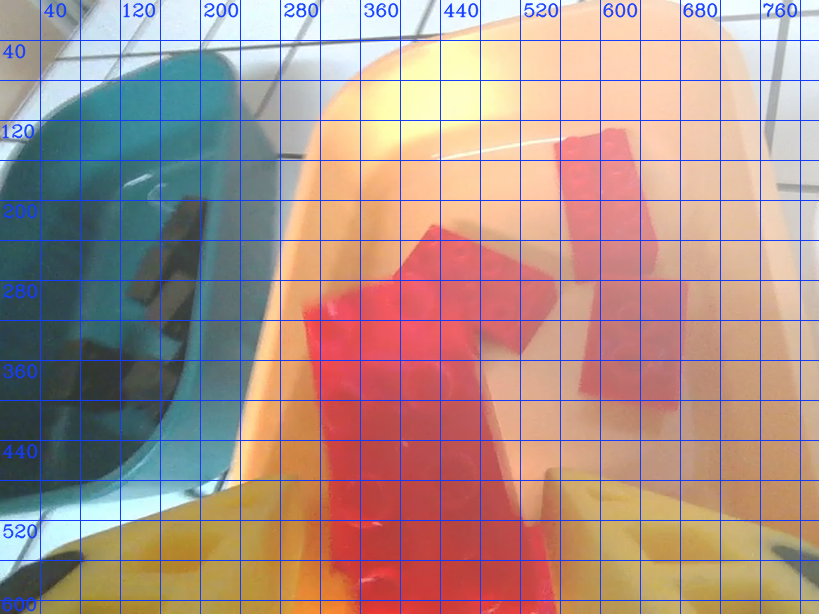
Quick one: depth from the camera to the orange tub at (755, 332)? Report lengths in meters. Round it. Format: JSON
{"result_m": 0.14}
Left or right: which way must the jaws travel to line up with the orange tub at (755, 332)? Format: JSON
{"result": "right"}
